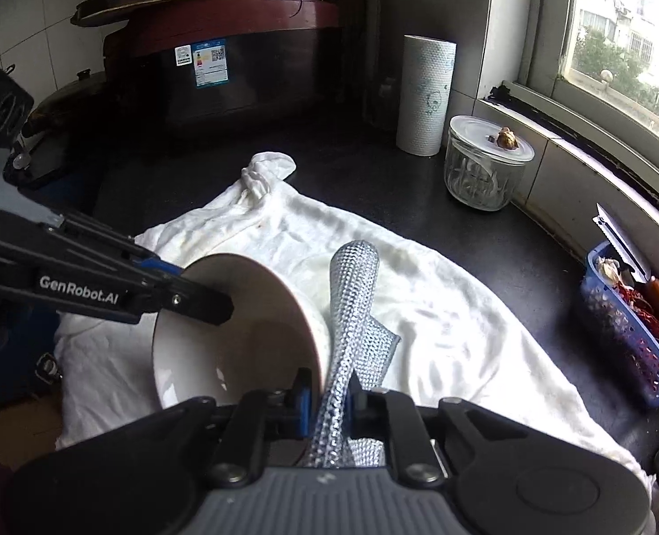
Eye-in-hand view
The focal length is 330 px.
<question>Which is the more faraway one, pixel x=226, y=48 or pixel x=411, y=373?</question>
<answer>pixel x=226, y=48</answer>
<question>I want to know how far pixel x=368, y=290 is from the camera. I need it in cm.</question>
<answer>14.7 cm</answer>
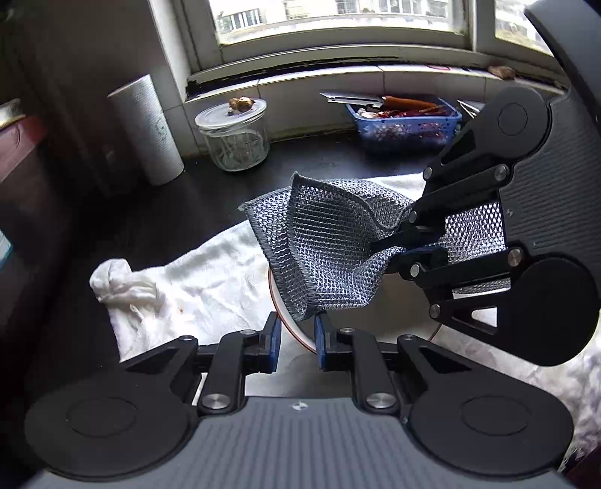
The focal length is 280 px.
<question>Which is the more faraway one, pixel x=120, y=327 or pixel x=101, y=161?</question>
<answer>pixel x=101, y=161</answer>
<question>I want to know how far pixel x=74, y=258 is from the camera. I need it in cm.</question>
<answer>30.6 cm</answer>
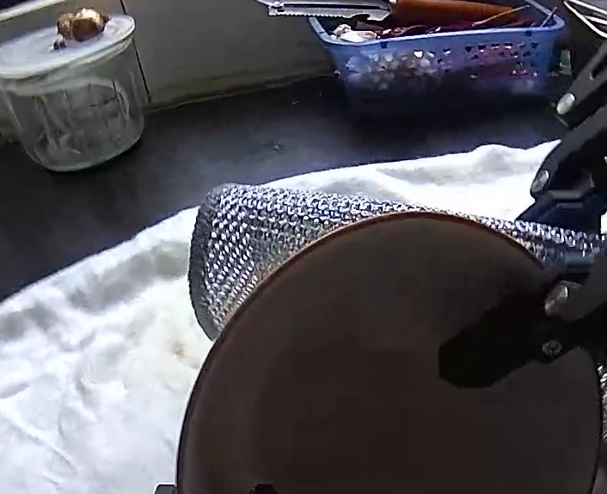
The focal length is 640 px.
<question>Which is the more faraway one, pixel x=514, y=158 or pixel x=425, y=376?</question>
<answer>pixel x=514, y=158</answer>
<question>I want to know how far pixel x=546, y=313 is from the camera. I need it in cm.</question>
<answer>13.7 cm</answer>
